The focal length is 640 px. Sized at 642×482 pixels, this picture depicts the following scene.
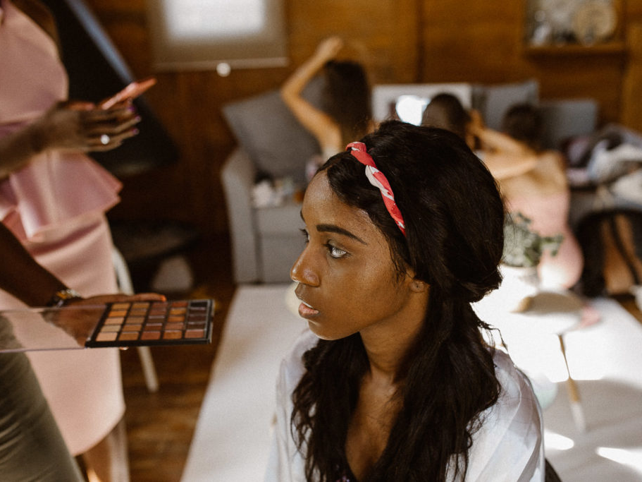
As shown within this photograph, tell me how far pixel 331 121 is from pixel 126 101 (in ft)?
6.30

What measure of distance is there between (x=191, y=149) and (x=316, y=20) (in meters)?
1.12

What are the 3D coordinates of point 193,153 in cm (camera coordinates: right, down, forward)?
(-81, -56, 412)

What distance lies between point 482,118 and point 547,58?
70 centimetres

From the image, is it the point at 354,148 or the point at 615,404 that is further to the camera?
the point at 615,404

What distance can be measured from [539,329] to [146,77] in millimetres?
2942

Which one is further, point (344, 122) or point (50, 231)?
point (344, 122)

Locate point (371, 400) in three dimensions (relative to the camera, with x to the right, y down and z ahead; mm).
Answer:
(83, 261, 1051)

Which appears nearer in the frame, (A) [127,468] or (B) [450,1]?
(A) [127,468]

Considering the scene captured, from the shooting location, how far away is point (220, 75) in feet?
13.1

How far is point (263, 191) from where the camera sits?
3252 mm

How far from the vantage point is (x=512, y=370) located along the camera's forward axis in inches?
39.2

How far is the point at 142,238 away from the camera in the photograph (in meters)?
3.39

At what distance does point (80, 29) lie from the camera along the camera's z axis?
2660 mm

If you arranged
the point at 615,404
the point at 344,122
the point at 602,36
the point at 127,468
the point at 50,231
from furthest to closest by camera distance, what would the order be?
the point at 602,36, the point at 344,122, the point at 615,404, the point at 127,468, the point at 50,231

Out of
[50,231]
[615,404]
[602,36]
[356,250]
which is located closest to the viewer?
[356,250]

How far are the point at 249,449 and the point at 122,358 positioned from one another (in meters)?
0.91

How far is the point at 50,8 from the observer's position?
256 cm

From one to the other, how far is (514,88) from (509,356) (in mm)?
2850

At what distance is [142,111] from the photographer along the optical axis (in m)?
2.89

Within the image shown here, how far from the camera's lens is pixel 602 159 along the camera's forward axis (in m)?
3.15

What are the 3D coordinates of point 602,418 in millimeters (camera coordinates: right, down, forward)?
(962, 605, 2181)

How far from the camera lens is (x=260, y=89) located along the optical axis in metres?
4.01
